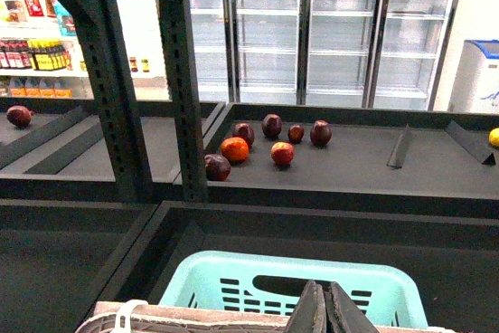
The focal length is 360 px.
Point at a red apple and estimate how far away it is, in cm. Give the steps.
Location: (282, 151)
Endpoints: (271, 153), (294, 153)
Span in the image = 294 - 271 = 23 px
Real span ~ 7.5 cm
Distance from the camera = focal length * real span / span in the image = 360 * 7.5 / 23 = 117.4 cm
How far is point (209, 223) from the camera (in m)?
0.82
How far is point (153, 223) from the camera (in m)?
0.75
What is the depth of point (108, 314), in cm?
23.2
